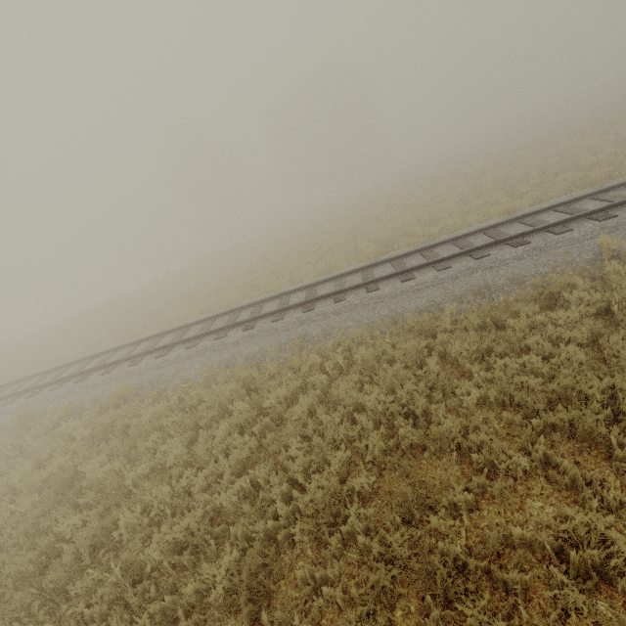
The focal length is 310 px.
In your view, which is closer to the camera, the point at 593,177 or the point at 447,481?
the point at 447,481

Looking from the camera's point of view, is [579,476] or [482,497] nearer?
[579,476]

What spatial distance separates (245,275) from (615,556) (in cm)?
1933

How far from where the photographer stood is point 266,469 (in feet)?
18.1

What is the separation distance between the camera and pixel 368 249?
42.9 ft

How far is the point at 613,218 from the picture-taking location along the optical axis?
834 cm

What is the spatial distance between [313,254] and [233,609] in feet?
51.6

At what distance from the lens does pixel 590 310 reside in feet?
20.2

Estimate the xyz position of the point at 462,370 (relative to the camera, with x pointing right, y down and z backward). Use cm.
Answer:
(306, 117, -642)

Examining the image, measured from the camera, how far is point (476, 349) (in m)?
6.53

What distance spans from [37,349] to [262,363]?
21125 millimetres

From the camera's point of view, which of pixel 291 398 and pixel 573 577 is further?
pixel 291 398

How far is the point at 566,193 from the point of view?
12.0m

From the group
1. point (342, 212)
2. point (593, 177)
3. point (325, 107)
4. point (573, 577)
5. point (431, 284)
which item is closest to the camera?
point (573, 577)

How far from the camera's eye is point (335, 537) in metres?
4.10

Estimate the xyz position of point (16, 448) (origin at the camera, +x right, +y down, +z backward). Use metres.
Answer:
(-9.80, 4.47, -10.34)

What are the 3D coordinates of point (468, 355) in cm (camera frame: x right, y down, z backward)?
(319, 88, -644)

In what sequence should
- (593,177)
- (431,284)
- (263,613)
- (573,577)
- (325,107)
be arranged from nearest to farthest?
(573,577) < (263,613) < (431,284) < (593,177) < (325,107)

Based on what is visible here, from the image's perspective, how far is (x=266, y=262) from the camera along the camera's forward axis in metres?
20.3
